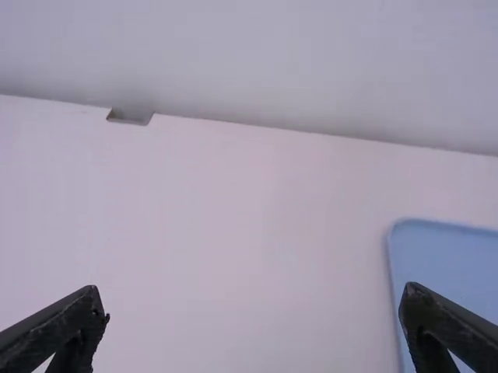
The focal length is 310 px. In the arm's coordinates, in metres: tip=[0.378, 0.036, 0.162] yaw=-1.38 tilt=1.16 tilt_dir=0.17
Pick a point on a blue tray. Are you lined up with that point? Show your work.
Blue tray: pixel (451, 257)
Going straight down, the gripper lands: below the picture
Offset right in the picture ≈ 0.223 m
Offset up in the picture ≈ 0.120 m
Picture right, in the arm's axes = (cos(yaw), sin(yaw)) = (cos(-1.38), sin(-1.38)) = (0.190, -0.982)
Picture up, in the arm's axes = (-sin(yaw), cos(yaw)) = (0.982, 0.190)
Move = offset right * picture right + offset up * picture up = 0.223 * (0.190, -0.982) + 0.120 * (0.982, 0.190) = (0.160, -0.196) m
Target = tip + move = (0.378, 0.036) + (0.160, -0.196) = (0.538, -0.160) m
Distance to move = sqrt(0.160^2 + (-0.196)^2) = 0.253 m
Lined up (within 0.02 m)? 0.253 >= 0.02, so no
